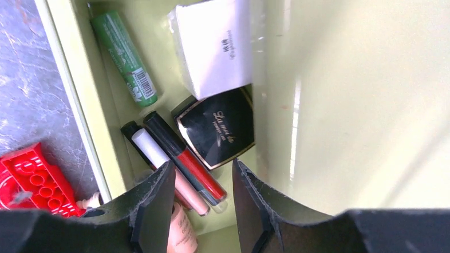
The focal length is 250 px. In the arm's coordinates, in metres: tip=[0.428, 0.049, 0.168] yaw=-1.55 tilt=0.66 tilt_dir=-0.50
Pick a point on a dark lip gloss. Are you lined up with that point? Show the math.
Dark lip gloss: pixel (194, 171)
Going straight down, the gripper lands at: (180, 138)
Gap right in the image ≈ 0.011 m
Gap up in the image ≈ -0.031 m
Image right, in the arm's axes = (cos(yaw), sin(yaw)) = (cos(-1.55), sin(-1.55)) = (0.021, -1.000)
Image up, in the arm's axes = (-sin(yaw), cos(yaw)) = (1.000, 0.021)
Move = gap right * image right + gap up * image up = 0.011 * (0.021, -1.000) + (-0.031) * (1.000, 0.021) = (-0.031, -0.012) m
Target = tip + move = (0.428, 0.049) + (-0.031, -0.012) = (0.397, 0.037) m
Distance to move = sqrt((-0.031)^2 + (-0.012)^2) = 0.033 m
Lined up (within 0.02 m)? 0.033 >= 0.02, so no
